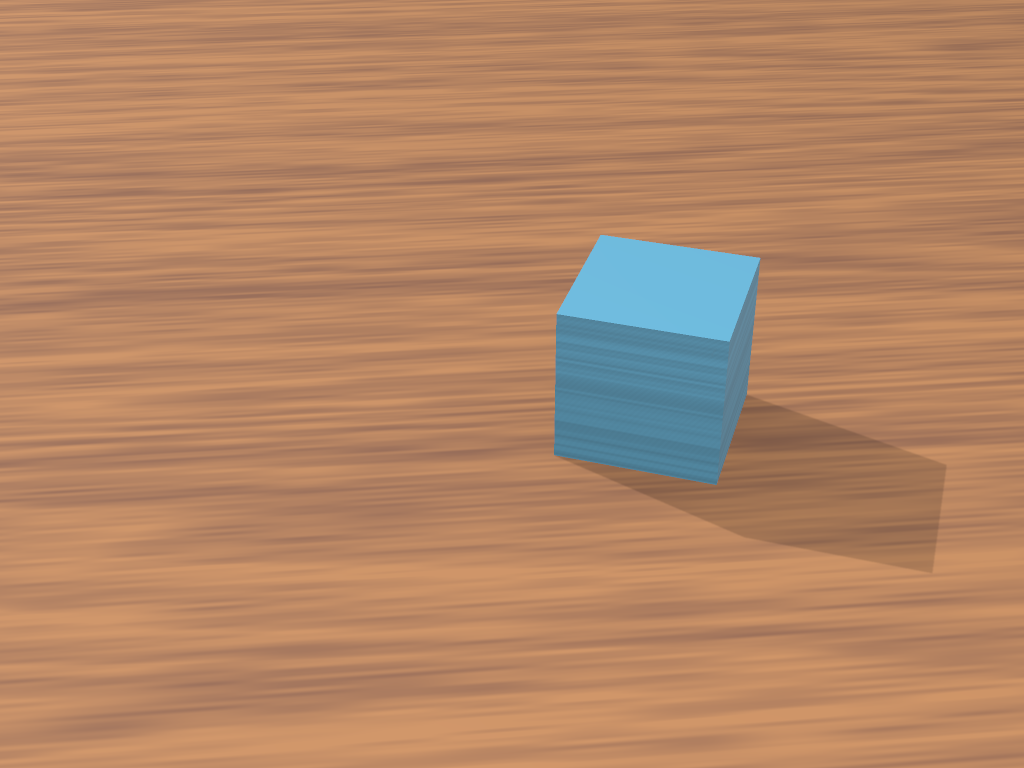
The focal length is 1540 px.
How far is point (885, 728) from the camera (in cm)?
27.4
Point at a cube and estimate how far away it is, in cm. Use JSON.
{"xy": [654, 357], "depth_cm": 32.0}
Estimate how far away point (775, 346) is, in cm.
37.9
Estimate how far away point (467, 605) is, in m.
0.301
